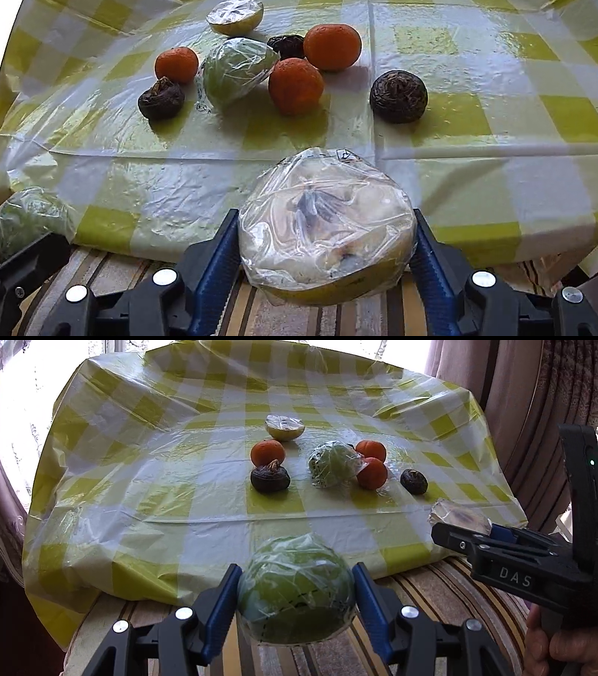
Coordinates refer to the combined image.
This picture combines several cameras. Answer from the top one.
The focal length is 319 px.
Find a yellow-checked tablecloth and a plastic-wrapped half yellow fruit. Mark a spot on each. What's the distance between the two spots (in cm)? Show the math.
Yellow-checked tablecloth: at (502, 63), depth ≈ 24.6 cm
Plastic-wrapped half yellow fruit: at (325, 223), depth ≈ 9.6 cm
Gap in the image plane ≈ 18.3 cm
Depth gap = 24.6 - 9.6 = 15.0 cm
Straight-line distance = √(gap in the image plane² + depth gap²) = √(18.3² + 15.0²) = 23.7 cm
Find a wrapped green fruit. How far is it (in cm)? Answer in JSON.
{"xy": [236, 77], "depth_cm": 20.4}
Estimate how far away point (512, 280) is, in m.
0.144
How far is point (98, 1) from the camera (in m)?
0.376
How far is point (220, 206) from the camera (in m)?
0.176
